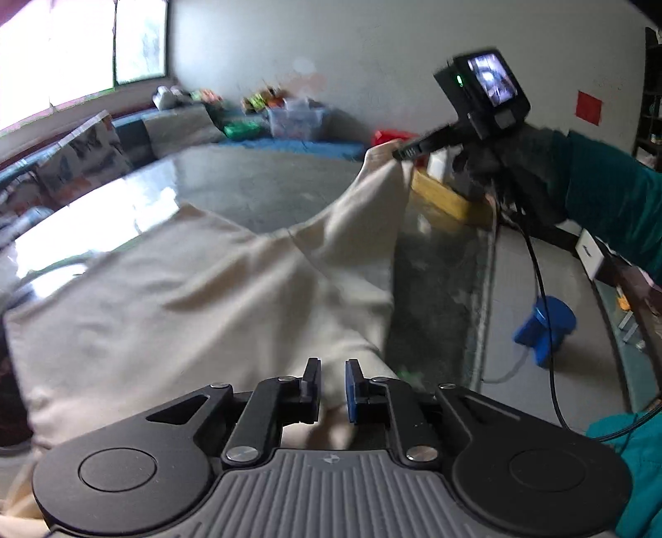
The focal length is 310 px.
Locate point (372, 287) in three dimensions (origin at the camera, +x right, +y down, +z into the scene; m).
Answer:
(0.031, -0.003, 0.248)

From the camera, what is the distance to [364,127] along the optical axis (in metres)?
2.032

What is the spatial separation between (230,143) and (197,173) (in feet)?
5.740

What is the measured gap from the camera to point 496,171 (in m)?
0.245

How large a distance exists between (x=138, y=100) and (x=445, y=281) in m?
3.207

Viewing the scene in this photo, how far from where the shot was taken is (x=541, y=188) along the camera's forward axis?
0.230m

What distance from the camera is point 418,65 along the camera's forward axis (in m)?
1.612

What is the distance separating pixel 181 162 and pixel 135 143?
1711mm

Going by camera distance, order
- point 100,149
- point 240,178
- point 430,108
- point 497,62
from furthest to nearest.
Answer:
1. point 430,108
2. point 100,149
3. point 240,178
4. point 497,62

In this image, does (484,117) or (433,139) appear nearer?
(484,117)

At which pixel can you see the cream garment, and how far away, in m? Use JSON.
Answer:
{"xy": [198, 289], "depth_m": 0.230}

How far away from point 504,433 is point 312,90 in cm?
251.4

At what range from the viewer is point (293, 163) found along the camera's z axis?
0.535 m

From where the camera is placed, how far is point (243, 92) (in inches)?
86.74

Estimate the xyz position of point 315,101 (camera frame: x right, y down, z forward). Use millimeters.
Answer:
(-127, -1401, 1951)

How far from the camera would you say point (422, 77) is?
1.649m

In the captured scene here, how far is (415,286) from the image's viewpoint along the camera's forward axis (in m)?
0.264

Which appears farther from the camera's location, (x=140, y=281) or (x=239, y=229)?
(x=239, y=229)
